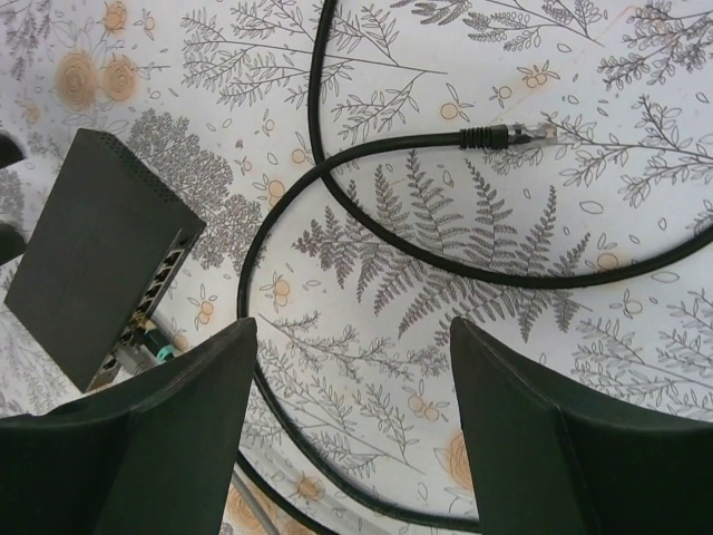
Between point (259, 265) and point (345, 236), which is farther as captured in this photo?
point (259, 265)

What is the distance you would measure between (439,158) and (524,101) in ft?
0.155

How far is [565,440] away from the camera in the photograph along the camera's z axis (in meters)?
0.067

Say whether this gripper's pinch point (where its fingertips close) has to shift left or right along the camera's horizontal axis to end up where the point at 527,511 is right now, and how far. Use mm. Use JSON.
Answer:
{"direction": "right", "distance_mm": 34}

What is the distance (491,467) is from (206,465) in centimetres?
6.7

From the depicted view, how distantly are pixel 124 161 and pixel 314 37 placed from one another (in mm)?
146

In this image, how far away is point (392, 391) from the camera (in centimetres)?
25.5

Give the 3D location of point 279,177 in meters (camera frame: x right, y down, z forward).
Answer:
(-0.046, -0.056, 0.260)

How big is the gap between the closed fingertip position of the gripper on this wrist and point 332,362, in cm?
12.3

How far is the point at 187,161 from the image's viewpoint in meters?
0.282

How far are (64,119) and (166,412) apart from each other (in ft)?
1.074

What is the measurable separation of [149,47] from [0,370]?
0.316 metres

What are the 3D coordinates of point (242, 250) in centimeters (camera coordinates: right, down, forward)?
(-7.3, -1.4, 27.7)

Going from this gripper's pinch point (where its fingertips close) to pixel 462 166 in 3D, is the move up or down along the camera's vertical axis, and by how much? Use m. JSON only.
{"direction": "up", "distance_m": 0.073}

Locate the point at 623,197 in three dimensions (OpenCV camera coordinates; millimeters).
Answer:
(122, -34, 199)

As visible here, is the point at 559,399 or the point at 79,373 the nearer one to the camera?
the point at 559,399

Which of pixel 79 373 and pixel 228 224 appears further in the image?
pixel 79 373

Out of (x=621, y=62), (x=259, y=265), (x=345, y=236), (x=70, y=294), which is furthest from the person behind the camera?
(x=70, y=294)

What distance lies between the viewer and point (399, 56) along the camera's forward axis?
22.6 centimetres

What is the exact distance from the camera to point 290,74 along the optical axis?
0.815 feet

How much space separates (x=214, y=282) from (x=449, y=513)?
20.2cm

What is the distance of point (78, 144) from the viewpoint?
0.919 feet

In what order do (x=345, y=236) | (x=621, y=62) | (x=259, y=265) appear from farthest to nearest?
(x=259, y=265)
(x=345, y=236)
(x=621, y=62)

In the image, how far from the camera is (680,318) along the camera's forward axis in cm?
19.8

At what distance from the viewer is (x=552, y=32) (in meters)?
0.200

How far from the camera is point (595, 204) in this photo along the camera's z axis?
204 mm

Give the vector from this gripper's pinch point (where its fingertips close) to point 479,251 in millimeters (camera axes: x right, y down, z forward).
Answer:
(65, -30, 76)
